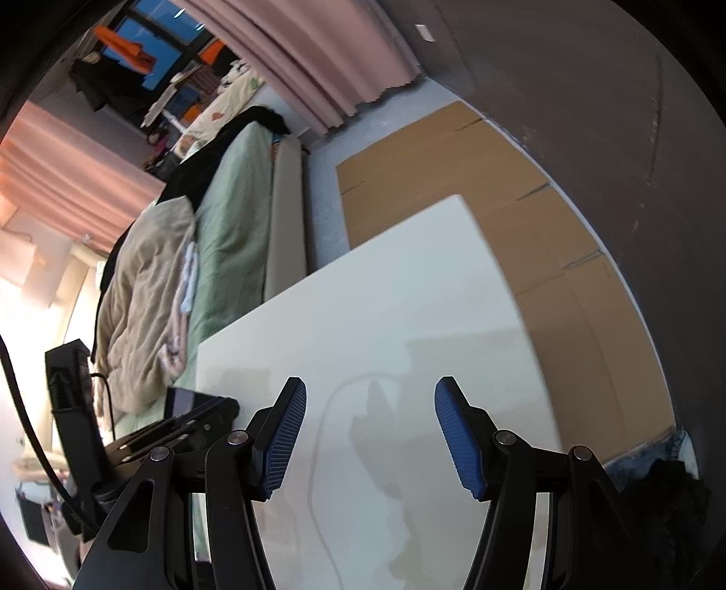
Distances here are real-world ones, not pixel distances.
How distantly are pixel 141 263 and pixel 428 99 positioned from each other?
139.4cm

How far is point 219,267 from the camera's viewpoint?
0.552 meters

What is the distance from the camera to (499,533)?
0.040m

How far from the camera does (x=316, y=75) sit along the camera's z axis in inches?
39.80

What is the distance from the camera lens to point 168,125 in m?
1.583

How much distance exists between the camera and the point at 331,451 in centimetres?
21.6

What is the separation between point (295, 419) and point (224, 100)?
1.781 m

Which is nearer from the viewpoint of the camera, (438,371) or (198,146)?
(438,371)

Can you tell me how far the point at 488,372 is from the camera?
17.0 cm

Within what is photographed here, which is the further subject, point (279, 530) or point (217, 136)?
point (217, 136)

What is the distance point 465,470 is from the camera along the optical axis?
0.072 m

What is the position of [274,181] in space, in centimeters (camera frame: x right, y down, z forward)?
(-34.2, -48.4, 91.7)

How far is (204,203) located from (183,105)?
153.8 cm

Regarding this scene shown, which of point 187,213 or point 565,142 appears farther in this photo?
point 187,213

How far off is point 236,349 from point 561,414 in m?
0.611

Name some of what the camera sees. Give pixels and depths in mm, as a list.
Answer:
- table [386,295]: 240 mm

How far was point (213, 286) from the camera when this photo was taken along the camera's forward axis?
518 mm

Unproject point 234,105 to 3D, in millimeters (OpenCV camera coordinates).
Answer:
(-758, -1180, 1138)
